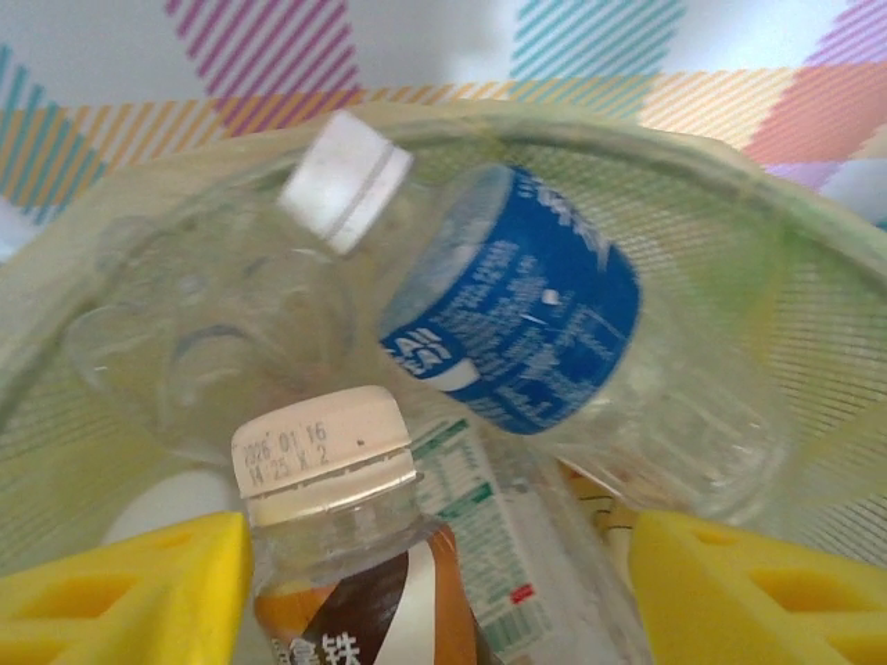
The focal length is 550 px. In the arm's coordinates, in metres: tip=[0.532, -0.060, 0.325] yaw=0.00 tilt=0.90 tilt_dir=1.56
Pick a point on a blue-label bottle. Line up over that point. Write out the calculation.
Blue-label bottle: at (520, 305)
Spot straight below the gripper: (439, 543)
Offset right in the picture ≈ 0.020 m
Offset up in the picture ≈ 0.052 m
Picture right, in the arm's axes = (cos(yaw), sin(yaw)) = (cos(0.00), sin(0.00)) = (1.000, 0.000)
Picture up, in the arm's axes = (-sin(yaw), cos(yaw)) = (0.000, 1.000)
Move = offset right × picture right + offset up × picture up = 0.020 × (1.000, 0.000) + 0.052 × (0.000, 1.000) = (0.020, 0.052) m
New position = tip + move = (0.532, -0.060) + (0.020, 0.052) = (0.552, -0.008) m
Length of the move = √(0.020² + 0.052²) = 0.056 m
Already lined up (within 0.02 m)? 0.056 ≥ 0.02, so no
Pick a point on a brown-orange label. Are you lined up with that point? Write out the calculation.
Brown-orange label: at (374, 614)
Spot straight below the gripper: (439, 543)
Offset right in the picture ≈ -0.011 m
Offset up in the picture ≈ -0.011 m
Picture right, in the arm's axes = (cos(yaw), sin(yaw)) = (cos(0.00), sin(0.00)) = (1.000, 0.000)
Picture up, in the arm's axes = (-sin(yaw), cos(yaw)) = (0.000, 1.000)
Move = offset right × picture right + offset up × picture up = -0.011 × (1.000, 0.000) + (-0.011) × (0.000, 1.000) = (-0.011, -0.011) m
New position = tip + move = (0.532, -0.060) + (-0.011, -0.011) = (0.521, -0.071) m
Length of the move = √((-0.011)² + (-0.011)²) = 0.016 m
Lined up (within 0.02 m)? 0.016 < 0.02, so yes
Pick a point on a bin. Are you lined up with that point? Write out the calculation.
Bin: at (665, 139)
Spot straight below the gripper: (439, 543)
Offset right in the picture ≈ 0.066 m
Offset up in the picture ≈ 0.107 m
Picture right, in the arm's axes = (cos(yaw), sin(yaw)) = (cos(0.00), sin(0.00)) = (1.000, 0.000)
Picture up, in the arm's axes = (-sin(yaw), cos(yaw)) = (0.000, 1.000)
Move = offset right × picture right + offset up × picture up = 0.066 × (1.000, 0.000) + 0.107 × (0.000, 1.000) = (0.066, 0.107) m
New position = tip + move = (0.532, -0.060) + (0.066, 0.107) = (0.598, 0.047) m
Length of the move = √(0.066² + 0.107²) = 0.126 m
Lined up (within 0.02 m)? 0.126 ≥ 0.02, so no
